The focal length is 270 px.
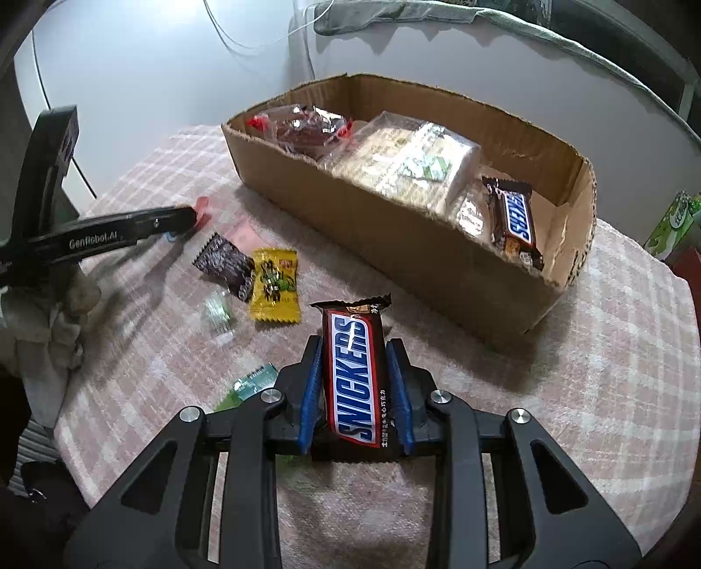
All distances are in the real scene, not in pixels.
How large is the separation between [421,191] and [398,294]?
6.0 cm

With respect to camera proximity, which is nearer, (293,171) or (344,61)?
(293,171)

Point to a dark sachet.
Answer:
(226, 265)

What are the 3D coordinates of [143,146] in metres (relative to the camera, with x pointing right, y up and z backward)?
(-0.368, 0.229, -0.327)

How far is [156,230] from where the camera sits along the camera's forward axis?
155 millimetres

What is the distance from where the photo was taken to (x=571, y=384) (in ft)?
0.353

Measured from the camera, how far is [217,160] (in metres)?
0.262

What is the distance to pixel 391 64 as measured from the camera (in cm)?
49.8

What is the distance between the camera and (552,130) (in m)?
0.422

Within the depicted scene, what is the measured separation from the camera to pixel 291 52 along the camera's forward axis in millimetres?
523

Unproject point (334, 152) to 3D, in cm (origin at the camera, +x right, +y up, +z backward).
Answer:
(-1.2, 8.2, -16.5)

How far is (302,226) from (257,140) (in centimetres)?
6.9

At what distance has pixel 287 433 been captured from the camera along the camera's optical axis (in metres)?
0.066

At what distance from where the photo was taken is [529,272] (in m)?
0.079

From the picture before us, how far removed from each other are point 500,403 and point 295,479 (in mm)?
105

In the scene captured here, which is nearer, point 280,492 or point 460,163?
point 280,492

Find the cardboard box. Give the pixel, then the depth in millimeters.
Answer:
(394, 245), 126 millimeters

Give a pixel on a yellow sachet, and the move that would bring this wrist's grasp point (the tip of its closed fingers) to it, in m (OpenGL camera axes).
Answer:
(275, 285), offset (-0.045, 0.032, -0.021)

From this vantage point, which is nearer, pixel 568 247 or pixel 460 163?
pixel 568 247

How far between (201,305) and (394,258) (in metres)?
0.121
